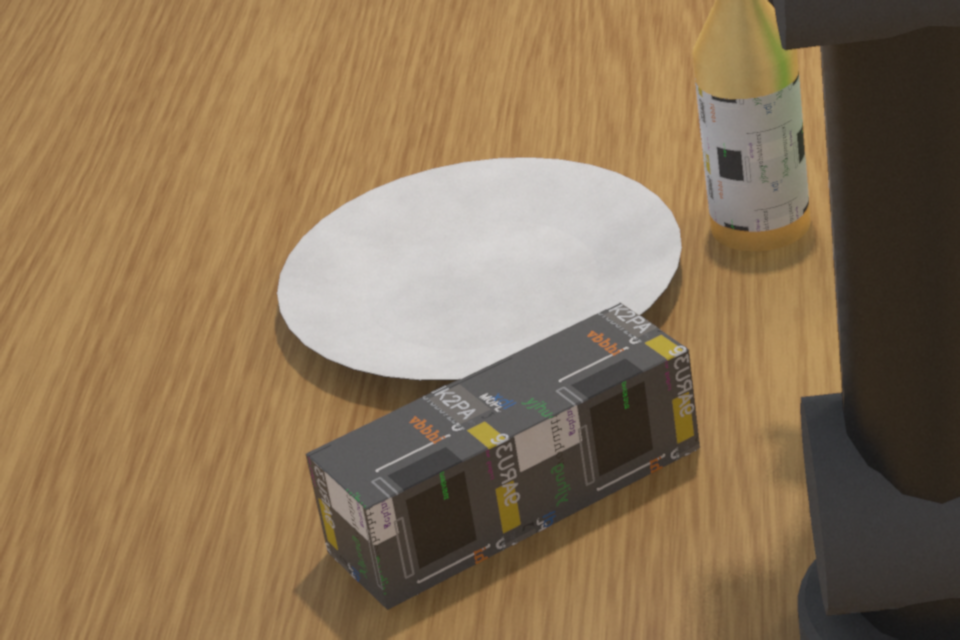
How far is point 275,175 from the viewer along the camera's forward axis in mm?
1737

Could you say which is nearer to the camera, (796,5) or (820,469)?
(796,5)

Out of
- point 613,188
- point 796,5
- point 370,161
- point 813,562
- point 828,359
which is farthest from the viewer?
point 370,161

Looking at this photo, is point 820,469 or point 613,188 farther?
point 613,188

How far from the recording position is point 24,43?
1.98 m

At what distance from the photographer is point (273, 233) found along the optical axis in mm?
1670

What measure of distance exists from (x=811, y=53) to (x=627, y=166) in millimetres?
192

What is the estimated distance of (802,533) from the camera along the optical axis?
132.3 centimetres

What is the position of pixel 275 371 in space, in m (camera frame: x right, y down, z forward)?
(-0.128, 0.032, 1.528)

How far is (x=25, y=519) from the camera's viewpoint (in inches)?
56.47

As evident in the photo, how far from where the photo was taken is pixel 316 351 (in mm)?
1540

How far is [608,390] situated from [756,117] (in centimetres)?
25.7

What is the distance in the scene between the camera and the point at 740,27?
149.1cm

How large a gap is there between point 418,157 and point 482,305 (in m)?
0.21

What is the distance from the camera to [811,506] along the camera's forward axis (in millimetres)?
1210

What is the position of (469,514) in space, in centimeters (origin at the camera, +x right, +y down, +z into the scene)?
(-0.6, 10.5, 132.1)

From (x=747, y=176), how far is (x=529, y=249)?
0.512ft
